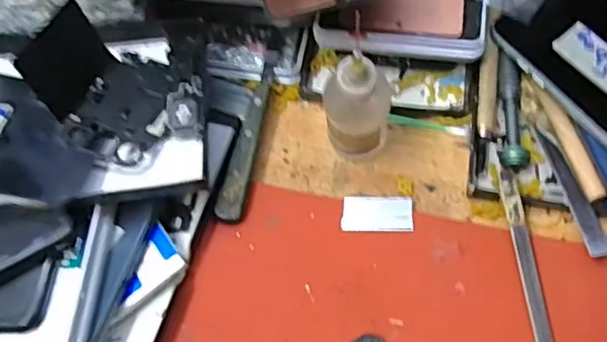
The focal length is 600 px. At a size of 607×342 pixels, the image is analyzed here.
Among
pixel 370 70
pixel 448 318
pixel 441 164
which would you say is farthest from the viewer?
pixel 441 164

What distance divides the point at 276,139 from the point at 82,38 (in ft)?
0.397

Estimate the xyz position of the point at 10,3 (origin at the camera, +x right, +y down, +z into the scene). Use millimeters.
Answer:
(-157, -91, 333)

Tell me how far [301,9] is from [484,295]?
0.175 m

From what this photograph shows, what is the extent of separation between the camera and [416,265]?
0.326 meters

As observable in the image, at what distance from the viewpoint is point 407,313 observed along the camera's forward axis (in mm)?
317

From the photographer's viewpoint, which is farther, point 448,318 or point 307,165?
point 307,165

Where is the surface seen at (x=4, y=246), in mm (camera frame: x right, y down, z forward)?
(-143, 35, 310)

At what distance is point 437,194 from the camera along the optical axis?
1.134ft

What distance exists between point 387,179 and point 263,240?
0.259 ft

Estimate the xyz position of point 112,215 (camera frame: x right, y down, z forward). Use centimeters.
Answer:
(-9.8, 2.2, 32.7)

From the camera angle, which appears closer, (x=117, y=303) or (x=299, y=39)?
(x=117, y=303)

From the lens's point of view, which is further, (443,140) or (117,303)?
(443,140)

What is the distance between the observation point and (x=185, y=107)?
33.1cm

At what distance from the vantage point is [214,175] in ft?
1.130

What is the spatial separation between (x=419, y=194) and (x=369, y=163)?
0.116ft

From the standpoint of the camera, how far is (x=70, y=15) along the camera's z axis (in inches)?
12.37

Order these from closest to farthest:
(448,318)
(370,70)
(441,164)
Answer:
(370,70) → (448,318) → (441,164)

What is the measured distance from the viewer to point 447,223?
33.3cm

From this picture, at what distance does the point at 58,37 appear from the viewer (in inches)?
12.21

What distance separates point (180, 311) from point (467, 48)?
212mm

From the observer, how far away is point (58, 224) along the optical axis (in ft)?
1.038

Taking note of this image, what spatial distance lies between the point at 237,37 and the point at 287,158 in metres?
0.085
